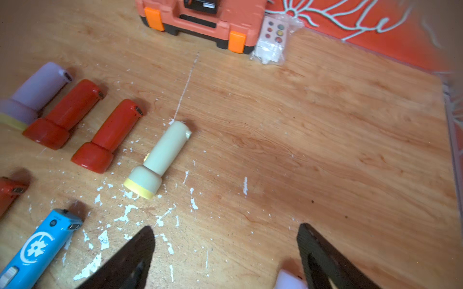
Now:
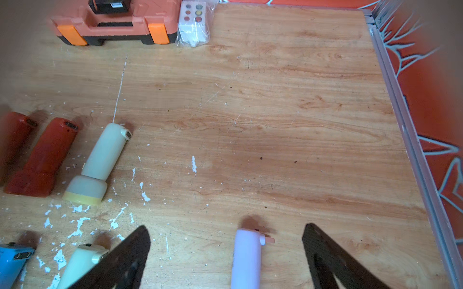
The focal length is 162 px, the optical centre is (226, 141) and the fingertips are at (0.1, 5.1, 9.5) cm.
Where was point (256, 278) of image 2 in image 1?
out of view
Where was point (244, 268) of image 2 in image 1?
out of view
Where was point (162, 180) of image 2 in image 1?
[212, 192]
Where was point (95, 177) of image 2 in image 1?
[153, 170]
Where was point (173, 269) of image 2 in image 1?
[209, 287]
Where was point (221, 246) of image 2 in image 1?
[259, 280]
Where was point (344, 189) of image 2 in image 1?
[391, 262]
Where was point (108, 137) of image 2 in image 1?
[172, 134]
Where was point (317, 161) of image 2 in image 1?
[368, 223]
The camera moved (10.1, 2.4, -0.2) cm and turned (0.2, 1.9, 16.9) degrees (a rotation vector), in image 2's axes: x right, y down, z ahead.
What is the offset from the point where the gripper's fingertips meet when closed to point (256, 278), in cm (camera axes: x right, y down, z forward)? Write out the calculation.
Match in image 1: out of view, so can't triangulate
Depth ≈ 20.7 cm
Right of the camera ≈ 3.9 cm
Down from the camera ≈ 16.4 cm
From the fingertips = (right, down, depth) - fingertips = (3.9, 16.4, 20.7) - (0.1, 5.1, 9.5) = (3.8, 11.3, 11.2) cm
Is that point where the fingertips would close? no
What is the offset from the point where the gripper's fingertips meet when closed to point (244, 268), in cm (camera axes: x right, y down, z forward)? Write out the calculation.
Match in image 1: out of view, so can't triangulate
Depth ≈ 20.5 cm
Right of the camera ≈ 2.3 cm
Down from the camera ≈ 15.1 cm
From the fingertips = (right, down, depth) - fingertips = (2.3, 15.1, 20.5) - (0.1, 5.1, 9.5) = (2.2, 10.0, 11.0) cm
Is that point where the fingertips would close? no
